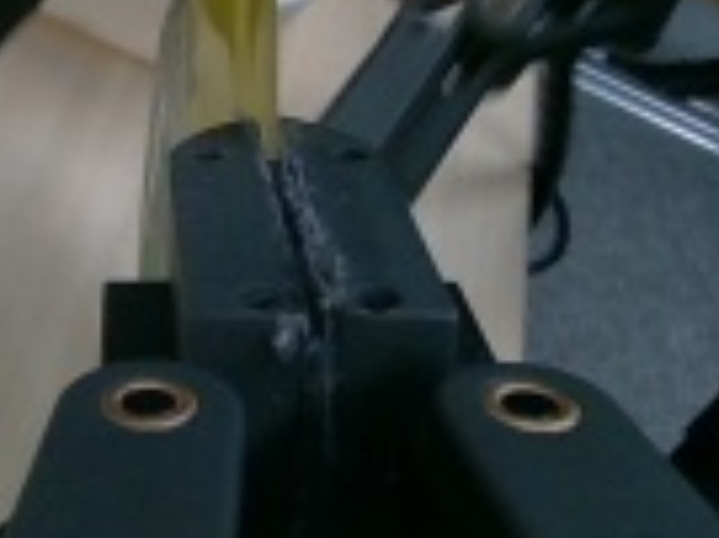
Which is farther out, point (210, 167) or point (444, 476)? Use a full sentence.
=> Of point (210, 167) and point (444, 476), the more remote from the camera is point (210, 167).
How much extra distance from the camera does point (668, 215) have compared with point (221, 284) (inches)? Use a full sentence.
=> Along the optical axis, point (668, 215) is offset behind point (221, 284) by 55.4 in.
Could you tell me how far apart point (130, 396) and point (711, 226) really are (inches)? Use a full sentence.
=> The real-world distance between point (130, 396) and point (711, 226) is approximately 59.5 in.
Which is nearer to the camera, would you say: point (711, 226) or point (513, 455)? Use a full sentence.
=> Between point (513, 455) and point (711, 226), the nearer to the camera turns out to be point (513, 455).
